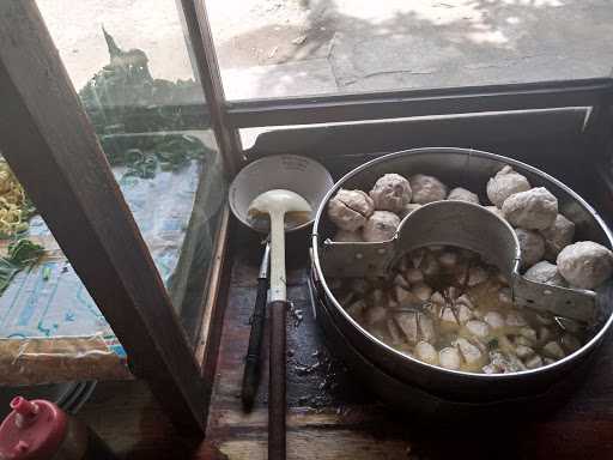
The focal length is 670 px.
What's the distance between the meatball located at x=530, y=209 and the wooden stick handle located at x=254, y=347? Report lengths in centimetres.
35.6 centimetres
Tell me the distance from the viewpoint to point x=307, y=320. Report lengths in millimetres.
818 millimetres
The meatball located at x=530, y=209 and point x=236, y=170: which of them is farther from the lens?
Point x=236, y=170
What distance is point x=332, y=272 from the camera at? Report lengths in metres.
0.787 metres
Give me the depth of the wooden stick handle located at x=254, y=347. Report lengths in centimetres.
78.0 centimetres
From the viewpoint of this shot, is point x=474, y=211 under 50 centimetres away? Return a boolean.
False
